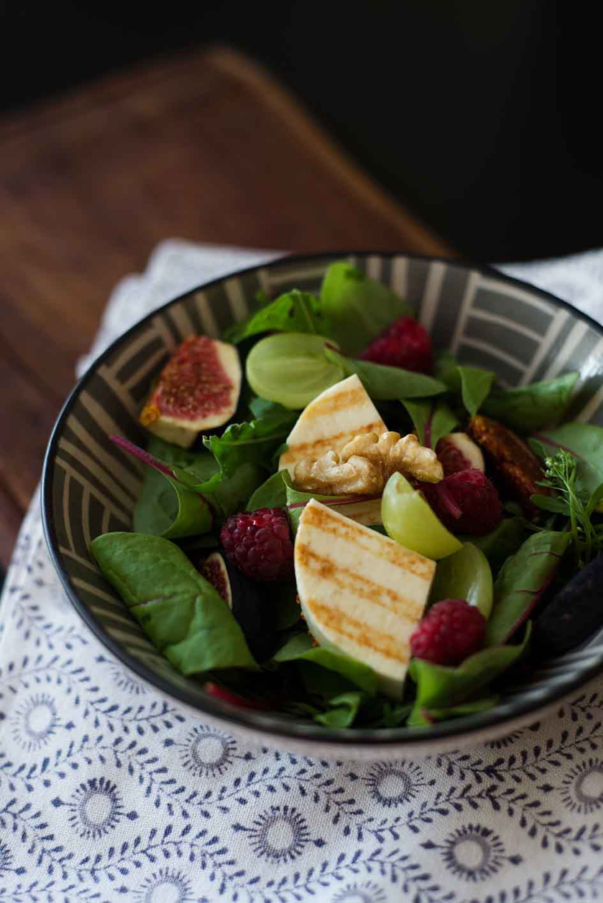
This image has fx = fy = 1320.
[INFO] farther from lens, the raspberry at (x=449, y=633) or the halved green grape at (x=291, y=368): the halved green grape
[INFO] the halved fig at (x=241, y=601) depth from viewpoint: 0.33 meters
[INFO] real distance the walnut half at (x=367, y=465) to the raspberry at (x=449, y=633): 0.05 meters
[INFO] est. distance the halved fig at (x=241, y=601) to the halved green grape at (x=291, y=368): 0.07 meters
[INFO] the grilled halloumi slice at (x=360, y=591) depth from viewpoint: 0.32 meters
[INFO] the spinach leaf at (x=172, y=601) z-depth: 0.32 meters
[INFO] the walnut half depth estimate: 0.34 meters
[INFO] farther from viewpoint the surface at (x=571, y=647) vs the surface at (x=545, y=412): the surface at (x=545, y=412)
